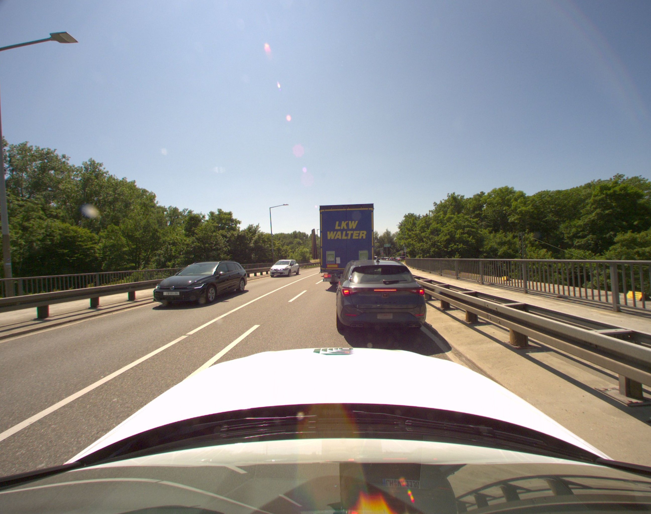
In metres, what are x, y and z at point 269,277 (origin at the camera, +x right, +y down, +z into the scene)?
(-4.94, 1.81, 19.92)

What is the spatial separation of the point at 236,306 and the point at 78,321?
383 centimetres

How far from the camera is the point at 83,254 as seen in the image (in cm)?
3371

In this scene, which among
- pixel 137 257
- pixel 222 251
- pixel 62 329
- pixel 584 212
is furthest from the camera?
pixel 584 212

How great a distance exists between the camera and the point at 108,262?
33576mm

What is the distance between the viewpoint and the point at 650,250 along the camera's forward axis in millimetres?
30861

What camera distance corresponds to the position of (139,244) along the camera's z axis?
120 feet

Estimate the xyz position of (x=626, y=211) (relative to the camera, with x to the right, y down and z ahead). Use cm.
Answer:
(5546, -807, 4558)

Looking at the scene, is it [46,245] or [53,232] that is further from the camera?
[53,232]

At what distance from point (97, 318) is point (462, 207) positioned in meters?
68.3

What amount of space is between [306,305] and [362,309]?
3900 millimetres

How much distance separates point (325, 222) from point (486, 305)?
8766 mm

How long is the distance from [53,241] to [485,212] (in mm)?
77347

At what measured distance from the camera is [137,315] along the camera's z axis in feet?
22.5

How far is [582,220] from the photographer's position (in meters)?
49.6

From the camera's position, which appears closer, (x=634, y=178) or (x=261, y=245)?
(x=261, y=245)

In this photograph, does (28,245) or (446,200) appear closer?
(28,245)

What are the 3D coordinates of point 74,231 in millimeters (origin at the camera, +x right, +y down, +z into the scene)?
(-35979, -3372, 34260)

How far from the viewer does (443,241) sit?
141 feet

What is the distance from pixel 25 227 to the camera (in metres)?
33.4

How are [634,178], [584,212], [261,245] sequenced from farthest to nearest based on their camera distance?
[634,178], [584,212], [261,245]

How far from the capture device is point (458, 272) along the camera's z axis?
1160 cm

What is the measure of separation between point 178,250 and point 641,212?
78.5 m
